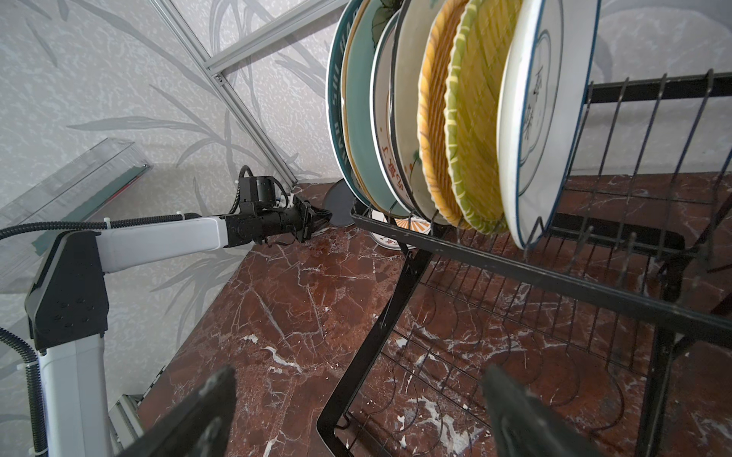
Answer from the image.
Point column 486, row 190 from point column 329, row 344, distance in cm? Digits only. 39.3
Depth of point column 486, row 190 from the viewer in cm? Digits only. 19.7
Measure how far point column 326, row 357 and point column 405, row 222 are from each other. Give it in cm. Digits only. 32.6
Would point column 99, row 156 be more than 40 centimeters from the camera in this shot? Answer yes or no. yes
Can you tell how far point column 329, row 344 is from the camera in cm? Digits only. 48.0
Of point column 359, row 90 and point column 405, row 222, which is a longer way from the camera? point column 405, row 222
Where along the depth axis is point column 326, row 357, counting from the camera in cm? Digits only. 46.7
